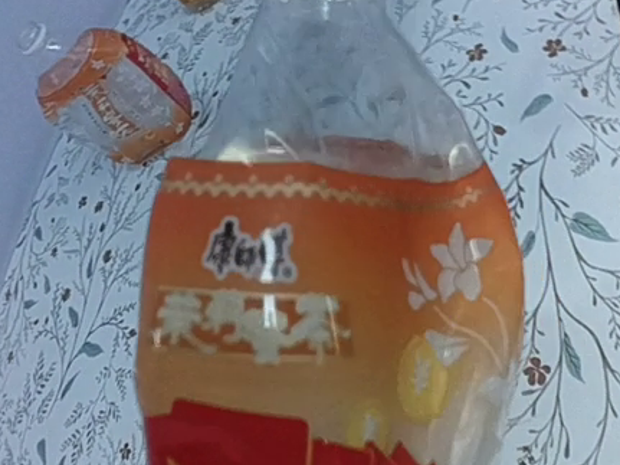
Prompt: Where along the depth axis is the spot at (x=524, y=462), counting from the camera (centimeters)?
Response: Measured from the camera, the spot at (x=524, y=462) is 23.7 cm away.

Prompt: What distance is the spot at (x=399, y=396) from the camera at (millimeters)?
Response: The z-distance from the camera to the spot at (x=399, y=396) is 51 mm.

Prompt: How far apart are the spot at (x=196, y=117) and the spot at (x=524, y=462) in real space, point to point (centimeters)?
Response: In the real scene, the spot at (x=196, y=117) and the spot at (x=524, y=462) are separated by 43.1 cm, point to point.

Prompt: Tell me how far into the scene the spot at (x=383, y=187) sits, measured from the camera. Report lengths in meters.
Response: The spot at (x=383, y=187) appears at a camera distance of 0.061 m.

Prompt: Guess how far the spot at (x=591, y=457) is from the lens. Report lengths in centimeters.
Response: Looking through the camera, the spot at (x=591, y=457) is about 22.0 cm away.

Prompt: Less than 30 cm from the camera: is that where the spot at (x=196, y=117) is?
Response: no

